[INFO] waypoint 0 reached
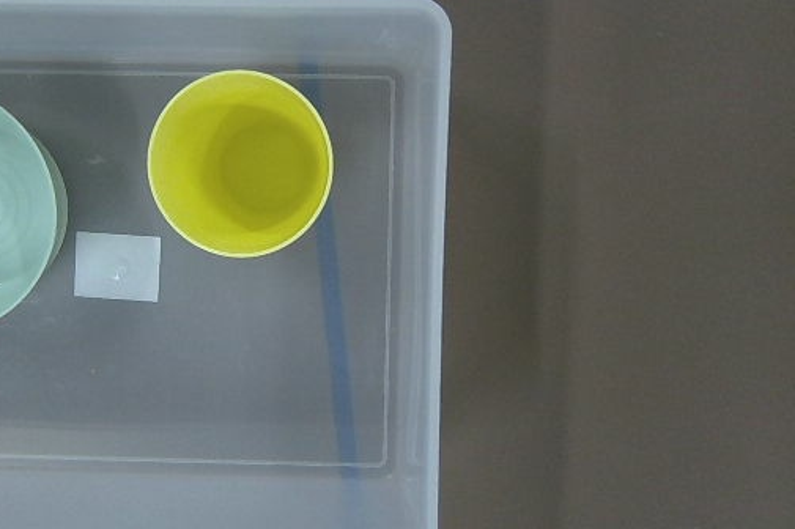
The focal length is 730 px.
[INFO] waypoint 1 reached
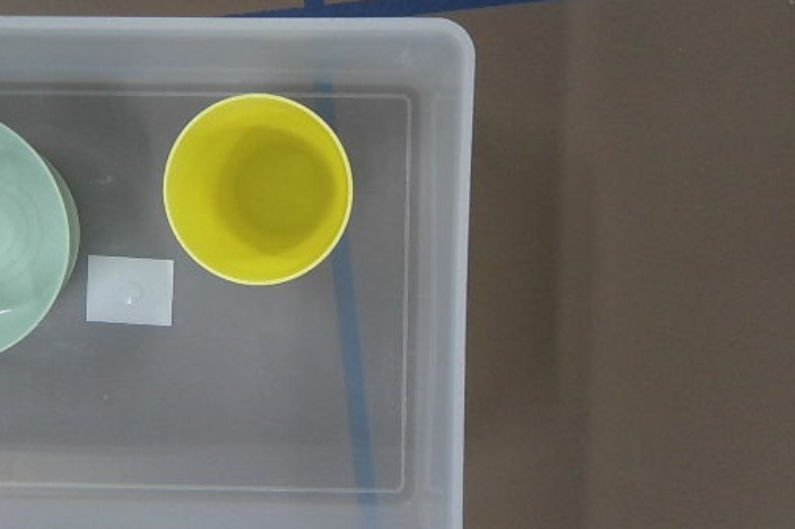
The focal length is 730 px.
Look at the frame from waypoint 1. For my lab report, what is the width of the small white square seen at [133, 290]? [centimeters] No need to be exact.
The true width of the small white square seen at [133, 290] is 5 centimeters.
